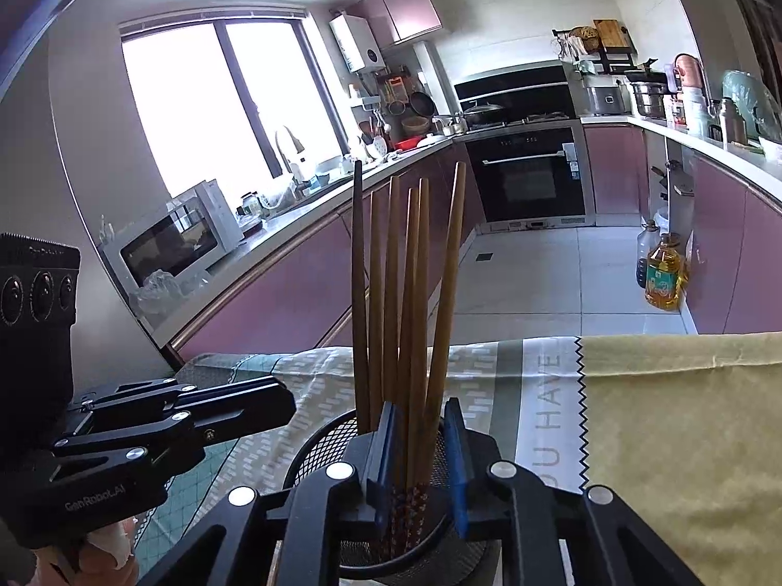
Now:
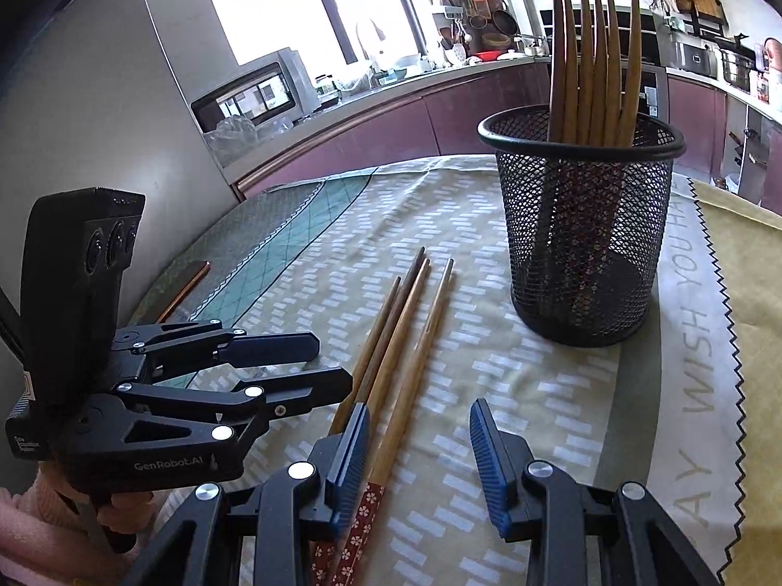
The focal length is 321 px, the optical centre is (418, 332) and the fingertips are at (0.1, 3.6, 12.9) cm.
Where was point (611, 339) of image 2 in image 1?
out of view
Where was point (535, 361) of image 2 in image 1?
out of view
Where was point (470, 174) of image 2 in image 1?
[350, 380]
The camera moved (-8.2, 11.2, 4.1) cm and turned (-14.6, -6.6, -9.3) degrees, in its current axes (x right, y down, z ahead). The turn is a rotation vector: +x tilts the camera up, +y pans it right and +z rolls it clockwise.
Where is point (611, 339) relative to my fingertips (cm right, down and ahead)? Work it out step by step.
Same point in image 1: out of view, so can't triangulate
Estimated depth ≈ 13.6 cm
Right of the camera ≈ 9.4 cm
Down from the camera ≈ 0.4 cm
From the fingertips = (right, down, depth) - fingertips = (9.4, 0.4, 13.6) - (0.1, 3.6, 12.9) = (9.3, -3.2, 0.7) cm
Is that point where the fingertips would close? no
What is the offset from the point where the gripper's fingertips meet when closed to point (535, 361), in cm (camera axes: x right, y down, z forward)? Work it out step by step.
Same point in image 1: out of view, so can't triangulate
Estimated depth ≈ 14.4 cm
Right of the camera ≈ 5.5 cm
Down from the camera ≈ 1.4 cm
From the fingertips = (right, down, depth) - fingertips = (5.5, 1.4, 14.4) - (0.1, 3.6, 12.9) = (5.4, -2.2, 1.5) cm
Is that point where the fingertips would close? no
